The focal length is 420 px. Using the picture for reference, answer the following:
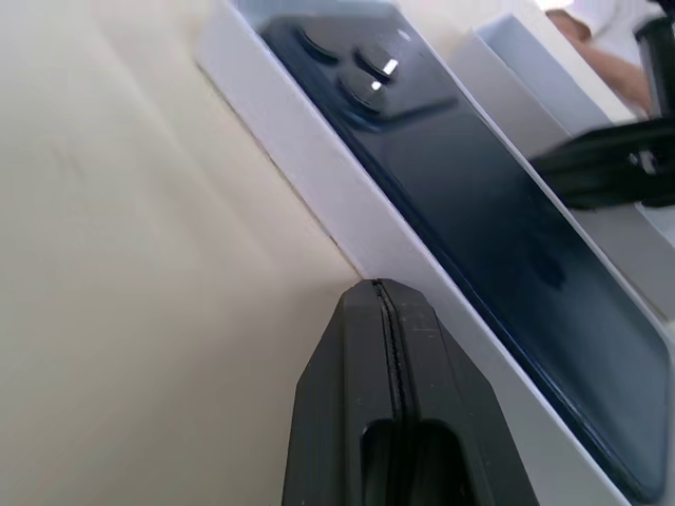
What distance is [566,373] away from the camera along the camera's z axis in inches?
3.64

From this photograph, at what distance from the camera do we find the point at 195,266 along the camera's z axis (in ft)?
0.290

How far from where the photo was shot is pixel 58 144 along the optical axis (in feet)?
0.277

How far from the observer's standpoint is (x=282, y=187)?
109mm

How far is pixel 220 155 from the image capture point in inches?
4.13

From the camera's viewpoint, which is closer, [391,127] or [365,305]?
[365,305]

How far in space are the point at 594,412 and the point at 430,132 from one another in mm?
80

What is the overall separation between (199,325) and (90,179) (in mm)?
38

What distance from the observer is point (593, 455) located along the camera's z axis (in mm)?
84

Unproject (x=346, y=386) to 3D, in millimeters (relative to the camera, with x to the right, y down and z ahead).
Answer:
(1, 19, 60)

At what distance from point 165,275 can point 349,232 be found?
42 millimetres

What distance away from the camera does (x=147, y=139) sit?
9.6cm

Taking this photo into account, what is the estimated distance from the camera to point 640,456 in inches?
3.62

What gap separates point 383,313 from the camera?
0.076m

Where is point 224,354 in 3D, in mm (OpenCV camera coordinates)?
(-23, 20, 83)

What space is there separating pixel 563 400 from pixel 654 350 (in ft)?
0.216

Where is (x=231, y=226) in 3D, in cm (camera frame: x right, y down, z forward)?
(-2.5, -0.7, 9.8)

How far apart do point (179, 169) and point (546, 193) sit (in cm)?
11.9
